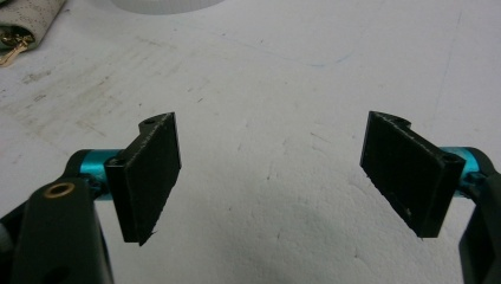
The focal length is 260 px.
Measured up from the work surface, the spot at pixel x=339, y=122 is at 0.0 cm.
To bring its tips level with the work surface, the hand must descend 3.6 cm.
